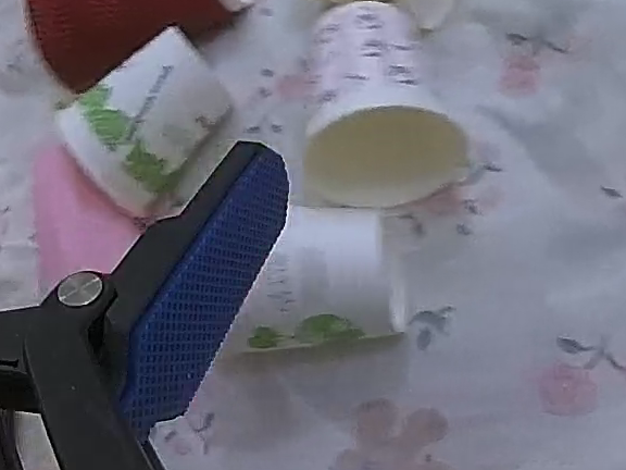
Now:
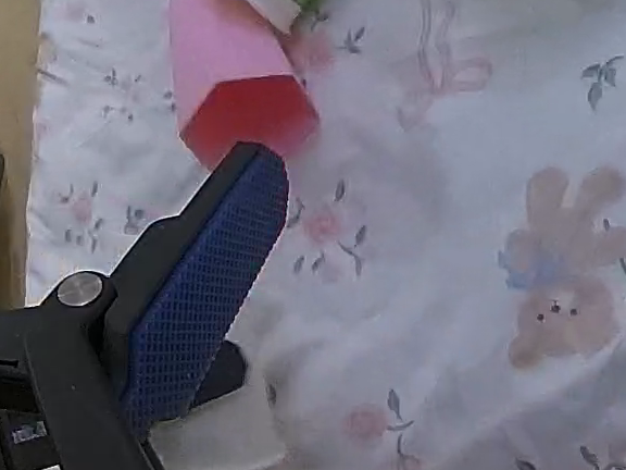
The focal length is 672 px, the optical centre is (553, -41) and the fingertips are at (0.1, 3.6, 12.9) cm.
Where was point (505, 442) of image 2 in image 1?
out of view
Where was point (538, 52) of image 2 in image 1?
[375, 288]
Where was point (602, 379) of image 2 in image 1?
out of view
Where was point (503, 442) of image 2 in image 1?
out of view
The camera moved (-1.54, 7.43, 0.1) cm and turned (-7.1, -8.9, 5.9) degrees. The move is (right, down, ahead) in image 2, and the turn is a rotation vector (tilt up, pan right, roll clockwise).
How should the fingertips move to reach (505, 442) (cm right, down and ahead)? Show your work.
In image 1: out of view, so can't triangulate
Depth ≈ 19.2 cm
Right of the camera ≈ -1.7 cm
Down from the camera ≈ 17.1 cm
From the fingertips = (right, down, depth) − fingertips = (-1.7, 17.1, 19.2) − (0.1, 3.6, 12.9) = (-1.8, 13.5, 6.3) cm
Between the fingers? no
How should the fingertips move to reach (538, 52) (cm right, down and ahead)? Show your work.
In image 1: (375, 288)
Lens distortion: too large to triangulate
Depth ≈ 28.0 cm
Right of the camera = (x − centre x) × depth ÷ focal length = (538 − 553) × 28.0 ÷ 672 = -0.6 cm
Down from the camera = (y − centre y) × depth ÷ focal length = (52 − (-41)) × 28.0 ÷ 672 = 3.9 cm
From the fingertips = (right, down, depth) − fingertips = (-0.6, 3.9, 28.0) − (0.1, 3.6, 12.9) = (-0.7, 0.3, 15.1) cm
Between the fingers? no
